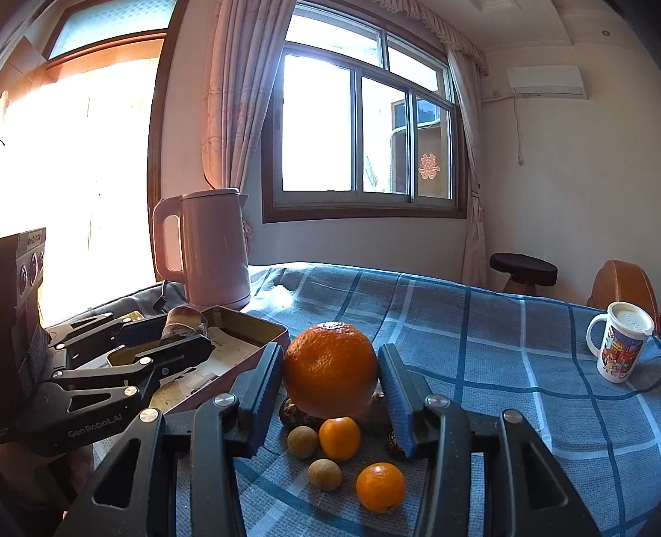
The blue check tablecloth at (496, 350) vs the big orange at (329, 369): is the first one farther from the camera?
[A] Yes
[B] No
A
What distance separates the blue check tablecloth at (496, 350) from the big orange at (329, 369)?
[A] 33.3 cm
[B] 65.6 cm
A
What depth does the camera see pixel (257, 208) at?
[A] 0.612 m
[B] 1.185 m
B
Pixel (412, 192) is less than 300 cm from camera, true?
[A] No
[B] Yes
B
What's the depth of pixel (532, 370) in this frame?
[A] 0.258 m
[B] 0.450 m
A
